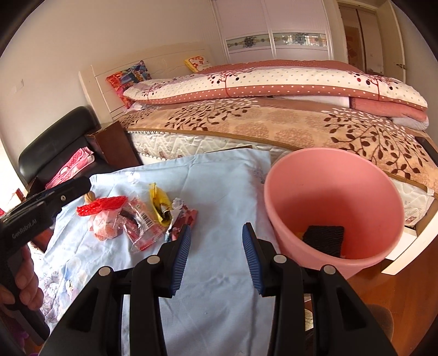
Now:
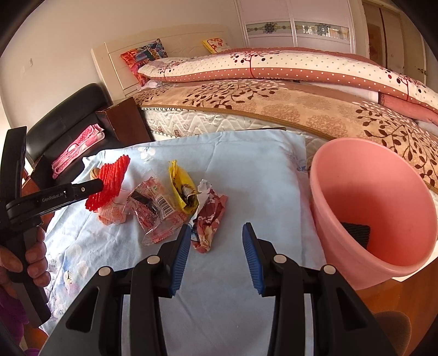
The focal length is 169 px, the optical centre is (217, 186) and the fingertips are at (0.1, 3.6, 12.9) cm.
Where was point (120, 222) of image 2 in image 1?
[113, 237]
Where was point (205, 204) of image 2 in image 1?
[178, 218]
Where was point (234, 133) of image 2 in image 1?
[205, 155]
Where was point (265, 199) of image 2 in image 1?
[229, 211]
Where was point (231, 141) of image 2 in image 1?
[203, 162]
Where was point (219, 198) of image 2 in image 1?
[189, 213]
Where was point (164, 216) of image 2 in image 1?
[146, 228]
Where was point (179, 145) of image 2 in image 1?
[159, 168]
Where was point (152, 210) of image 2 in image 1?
[137, 224]
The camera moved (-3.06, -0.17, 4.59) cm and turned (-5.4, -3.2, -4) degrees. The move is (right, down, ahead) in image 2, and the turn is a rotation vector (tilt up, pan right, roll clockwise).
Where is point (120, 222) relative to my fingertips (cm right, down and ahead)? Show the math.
Same point in image 1: (113, 237)
Lens distortion: too large to triangulate
Depth by eye ≈ 21.2 cm
Right of the camera ≈ -14.1 cm
Down from the camera ≈ 5.3 cm
Offset = (right, down, depth) − fingertips = (-14.1, 5.3, 21.2) − (0.1, 3.6, 12.9) = (-14.2, 1.7, 8.3) cm
Is that point where the fingertips would close? no
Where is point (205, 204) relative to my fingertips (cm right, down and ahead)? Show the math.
Same point in image 1: (178, 218)
Lens distortion: too large to triangulate
Depth by eye ≈ 18.9 cm
Right of the camera = (x − centre x) × depth ÷ focal length = (205 − 217) × 18.9 ÷ 169 = -1.3 cm
Down from the camera = (y − centre y) × depth ÷ focal length = (204 − 186) × 18.9 ÷ 169 = 2.0 cm
Offset = (right, down, depth) − fingertips = (-1.3, 2.0, 18.9) − (0.1, 3.6, 12.9) = (-1.4, -1.6, 6.0) cm
Is that point where the fingertips would close? no
